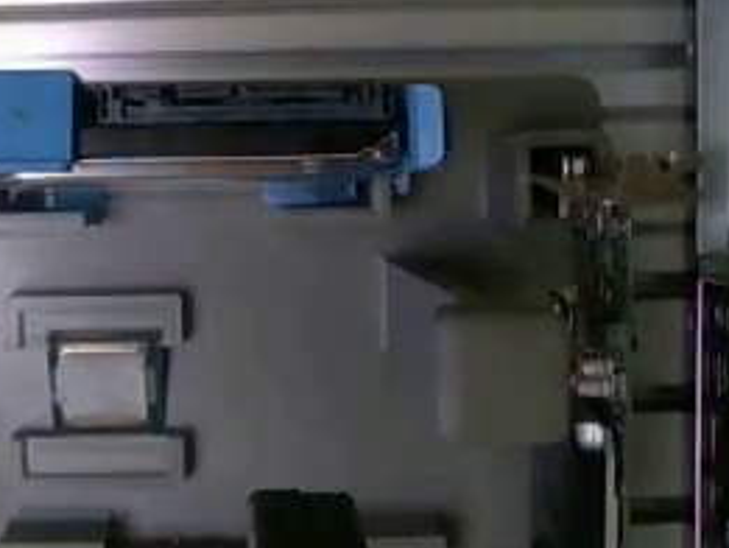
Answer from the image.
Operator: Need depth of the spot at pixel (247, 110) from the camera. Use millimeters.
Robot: 222mm
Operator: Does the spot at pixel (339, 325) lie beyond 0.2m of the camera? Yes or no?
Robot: yes
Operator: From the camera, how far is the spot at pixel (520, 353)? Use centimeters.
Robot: 24.5cm
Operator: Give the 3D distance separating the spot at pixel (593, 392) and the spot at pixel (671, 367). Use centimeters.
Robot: 8.7cm
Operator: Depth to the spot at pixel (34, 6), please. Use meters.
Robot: 0.362m
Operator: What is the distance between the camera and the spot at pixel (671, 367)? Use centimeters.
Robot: 40.2cm
